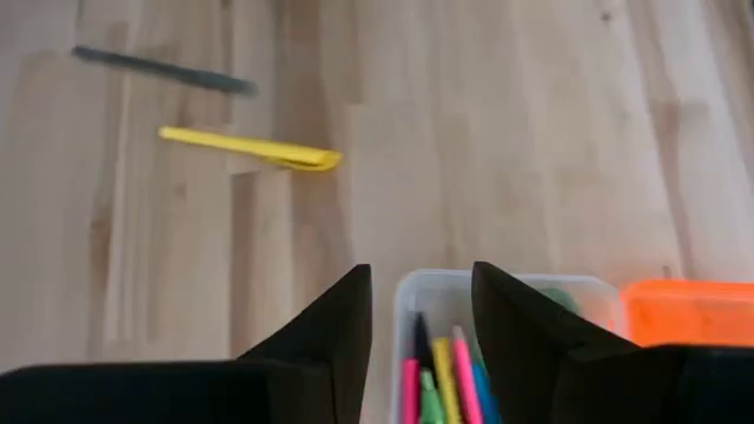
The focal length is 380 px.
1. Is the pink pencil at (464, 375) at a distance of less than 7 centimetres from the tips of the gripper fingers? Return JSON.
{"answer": false}
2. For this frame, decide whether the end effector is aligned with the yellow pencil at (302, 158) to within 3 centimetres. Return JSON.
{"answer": false}
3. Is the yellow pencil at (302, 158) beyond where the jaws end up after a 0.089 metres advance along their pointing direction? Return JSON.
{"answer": true}
